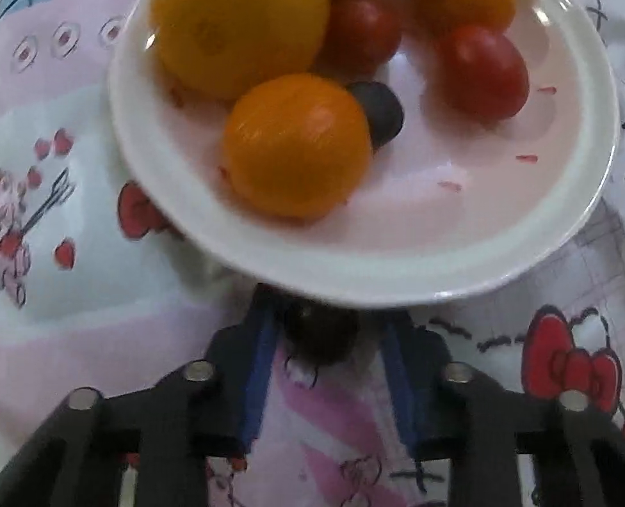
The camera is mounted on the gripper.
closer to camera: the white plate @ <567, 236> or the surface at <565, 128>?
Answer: The white plate @ <567, 236>.
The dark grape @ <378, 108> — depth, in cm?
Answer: Approx. 12.3 cm.
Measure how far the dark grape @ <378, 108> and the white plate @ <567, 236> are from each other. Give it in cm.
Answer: Approx. 7.4 cm.
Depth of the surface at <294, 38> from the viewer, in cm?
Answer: Approx. 10.7 cm.
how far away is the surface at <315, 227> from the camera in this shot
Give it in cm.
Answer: Approx. 12.3 cm.
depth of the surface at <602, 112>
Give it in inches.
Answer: Approx. 4.5 in.
